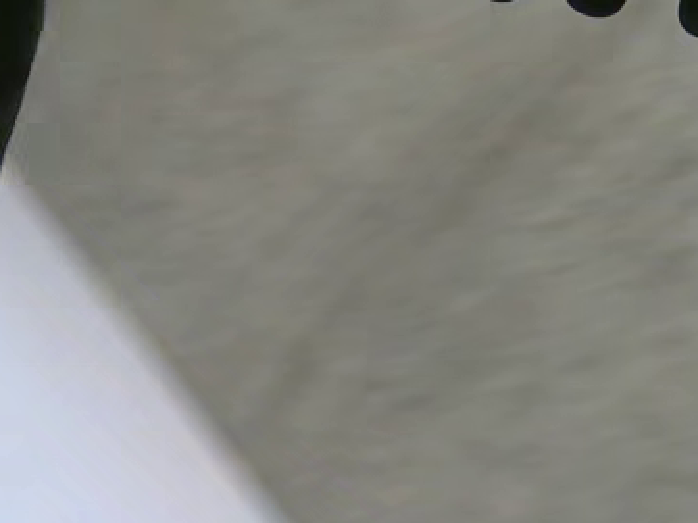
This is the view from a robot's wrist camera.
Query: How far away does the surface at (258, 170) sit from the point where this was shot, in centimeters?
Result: That's 76.5 centimeters.
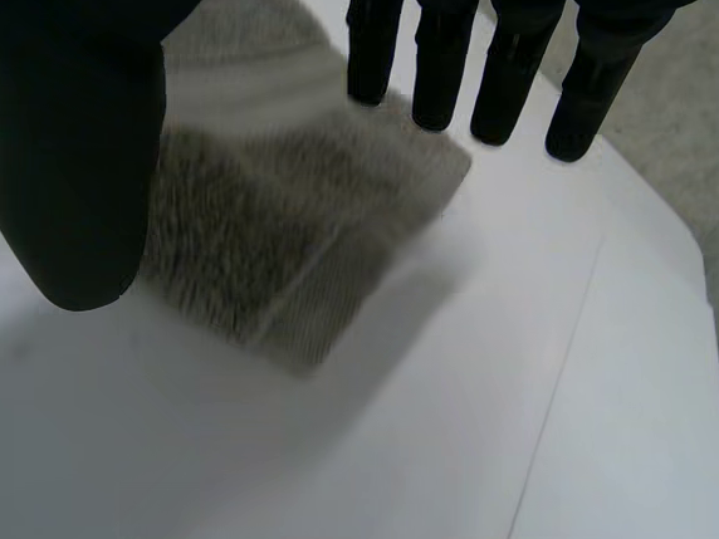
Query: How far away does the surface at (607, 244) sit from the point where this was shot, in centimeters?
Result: That's 36.4 centimeters.
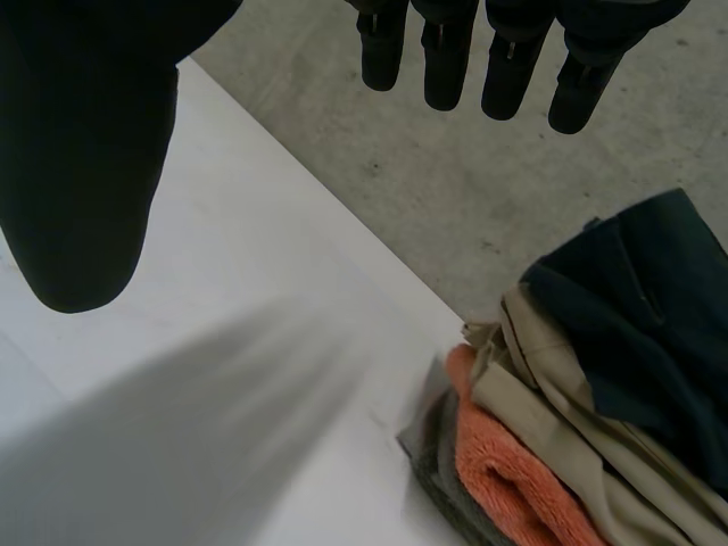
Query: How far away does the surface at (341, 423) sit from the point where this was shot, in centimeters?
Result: That's 28.9 centimeters.
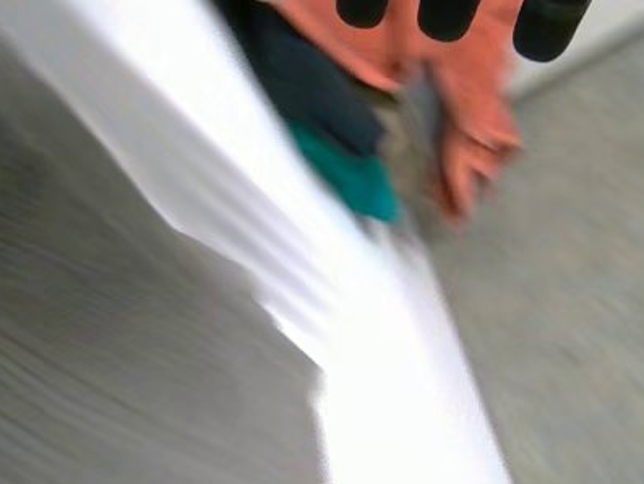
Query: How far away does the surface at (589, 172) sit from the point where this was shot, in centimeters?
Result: That's 79.2 centimeters.
